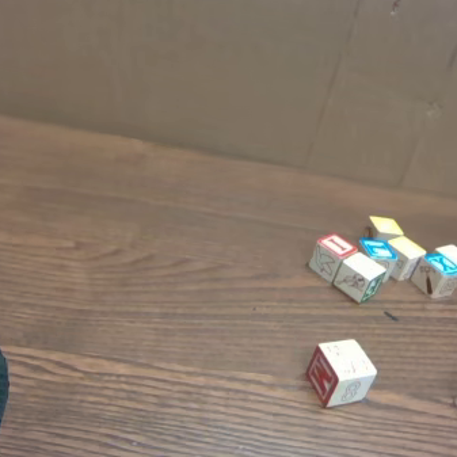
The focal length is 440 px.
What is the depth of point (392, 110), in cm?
59.3
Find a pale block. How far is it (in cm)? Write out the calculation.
Position in the image: (435, 278)
Endpoints: (419, 264), (454, 287)
Apparent size = √((454 − 419)² + (287 − 264)²) = 42 px
Actual size ≈ 4.0 cm
Distance from the camera = focal length × actual size ÷ apparent size = 440 × 4.0 ÷ 42 = 41.9 cm
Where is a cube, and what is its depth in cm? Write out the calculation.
Position in the image: (335, 248)
Endpoints: (317, 271), (342, 239)
Apparent size = √((342 − 317)² + (271 − 239)²) = 41 px
Actual size ≈ 3.8 cm
Distance from the camera = focal length × actual size ÷ apparent size = 440 × 3.8 ÷ 41 = 40.8 cm
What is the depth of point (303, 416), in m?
0.279
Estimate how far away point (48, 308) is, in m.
0.311
